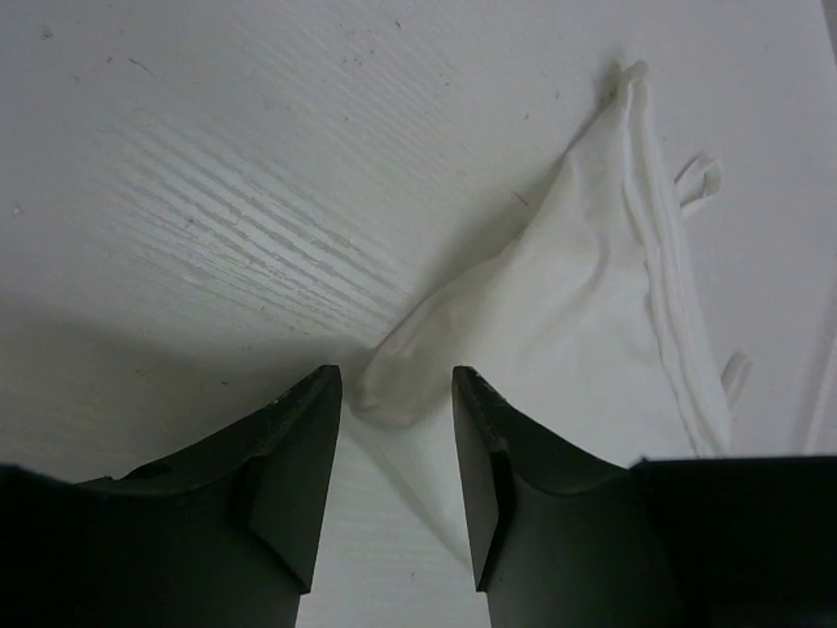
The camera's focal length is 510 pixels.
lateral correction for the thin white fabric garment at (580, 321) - Right.
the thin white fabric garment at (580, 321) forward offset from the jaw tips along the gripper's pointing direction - 6.5 cm.
